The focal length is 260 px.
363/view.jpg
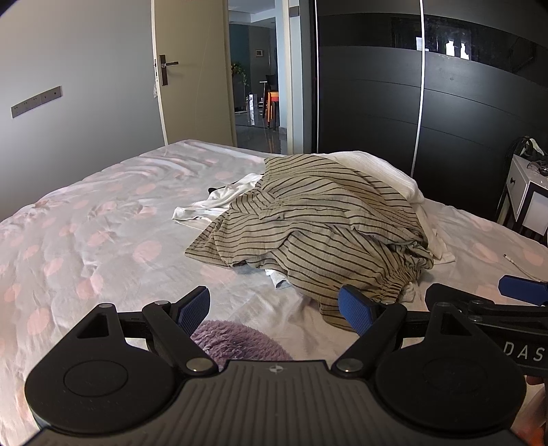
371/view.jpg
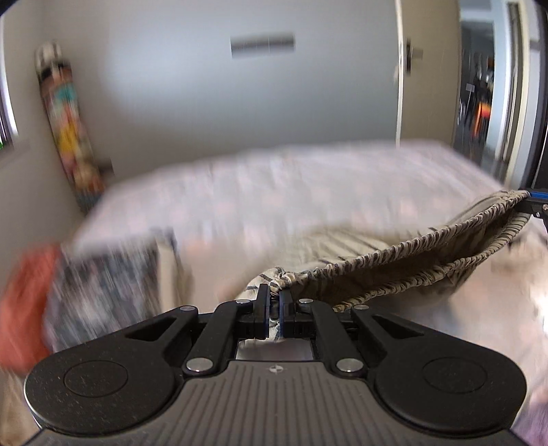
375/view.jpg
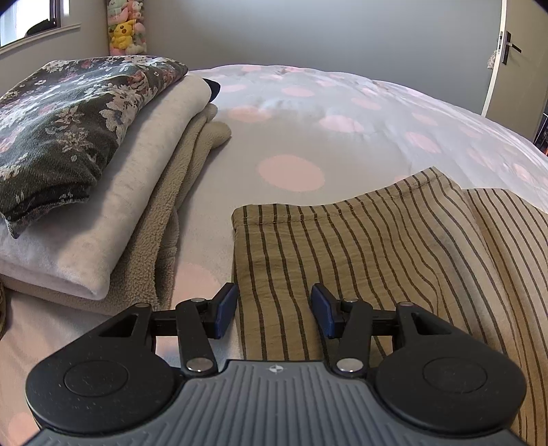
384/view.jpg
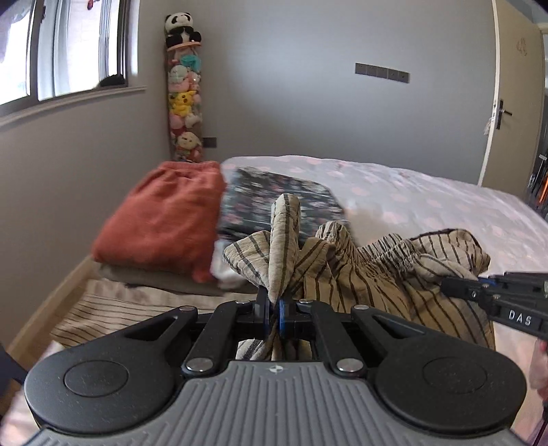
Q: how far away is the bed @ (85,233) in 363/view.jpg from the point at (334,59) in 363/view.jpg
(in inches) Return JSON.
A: {"answer_in": 67.9}
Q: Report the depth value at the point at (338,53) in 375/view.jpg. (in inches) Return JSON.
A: {"answer_in": 49.7}
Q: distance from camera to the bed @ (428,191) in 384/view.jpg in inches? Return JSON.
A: {"answer_in": 36.3}
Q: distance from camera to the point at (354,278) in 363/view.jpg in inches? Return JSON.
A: {"answer_in": 13.2}
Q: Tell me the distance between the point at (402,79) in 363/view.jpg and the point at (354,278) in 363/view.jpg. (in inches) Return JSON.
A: {"answer_in": 57.3}
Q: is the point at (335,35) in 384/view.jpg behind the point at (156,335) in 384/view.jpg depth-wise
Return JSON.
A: {"answer": true}
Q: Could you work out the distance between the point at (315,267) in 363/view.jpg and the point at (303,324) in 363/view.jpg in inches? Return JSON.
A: {"answer_in": 3.3}
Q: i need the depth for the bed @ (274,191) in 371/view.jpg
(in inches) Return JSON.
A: {"answer_in": 32.3}
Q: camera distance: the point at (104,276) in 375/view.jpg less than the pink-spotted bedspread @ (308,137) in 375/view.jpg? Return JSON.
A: {"answer": true}
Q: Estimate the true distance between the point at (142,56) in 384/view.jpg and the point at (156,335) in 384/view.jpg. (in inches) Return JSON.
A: {"answer_in": 76.4}
